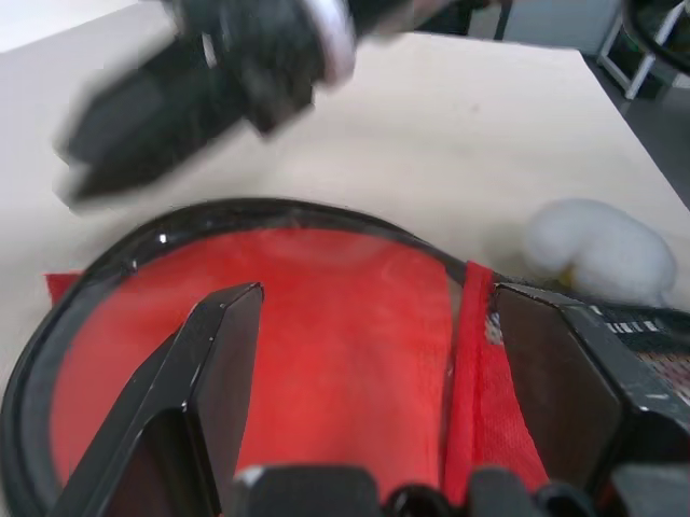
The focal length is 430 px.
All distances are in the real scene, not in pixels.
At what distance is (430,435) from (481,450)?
0.061ft

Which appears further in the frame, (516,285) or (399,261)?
(399,261)

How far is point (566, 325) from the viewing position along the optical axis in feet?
0.237

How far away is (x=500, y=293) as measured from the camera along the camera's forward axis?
0.103 meters

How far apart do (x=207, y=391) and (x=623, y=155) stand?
1.232 ft

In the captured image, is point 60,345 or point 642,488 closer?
point 642,488

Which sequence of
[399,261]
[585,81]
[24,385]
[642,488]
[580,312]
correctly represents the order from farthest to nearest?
[585,81] > [399,261] > [24,385] > [580,312] > [642,488]

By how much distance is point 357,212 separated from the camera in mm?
248

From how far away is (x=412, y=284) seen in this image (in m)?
0.213

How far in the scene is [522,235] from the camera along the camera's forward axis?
0.242 metres

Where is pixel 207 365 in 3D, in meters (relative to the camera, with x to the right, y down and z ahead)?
(-0.021, 0.016, 0.064)

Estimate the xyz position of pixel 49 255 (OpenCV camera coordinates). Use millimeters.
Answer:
(-154, -3, 220)

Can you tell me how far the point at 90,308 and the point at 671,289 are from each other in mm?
280

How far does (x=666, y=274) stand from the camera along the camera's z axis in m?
0.215

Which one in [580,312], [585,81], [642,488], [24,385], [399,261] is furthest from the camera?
[585,81]

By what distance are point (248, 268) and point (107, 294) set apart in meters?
0.065

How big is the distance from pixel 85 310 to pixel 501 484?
0.612ft

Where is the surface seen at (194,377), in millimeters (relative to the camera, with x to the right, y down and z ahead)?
(-22, 17, 62)

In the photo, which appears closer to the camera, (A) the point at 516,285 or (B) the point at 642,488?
(B) the point at 642,488

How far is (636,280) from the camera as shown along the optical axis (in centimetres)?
21.4

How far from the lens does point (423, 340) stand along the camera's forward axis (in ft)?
0.618

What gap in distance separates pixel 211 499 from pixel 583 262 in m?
0.218

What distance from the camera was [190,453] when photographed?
0.061 m
